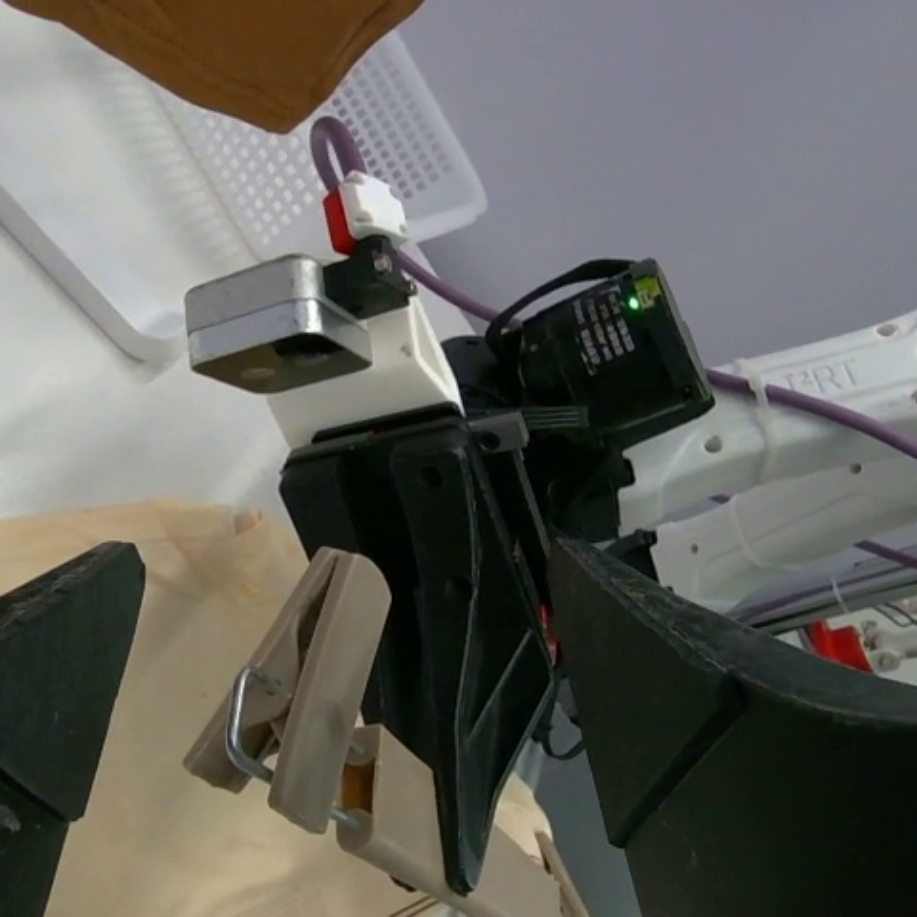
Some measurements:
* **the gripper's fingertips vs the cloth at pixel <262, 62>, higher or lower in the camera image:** lower
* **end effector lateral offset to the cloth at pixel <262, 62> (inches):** left 1.2
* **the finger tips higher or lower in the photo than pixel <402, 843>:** higher
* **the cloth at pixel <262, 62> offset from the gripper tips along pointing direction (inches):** 7.2
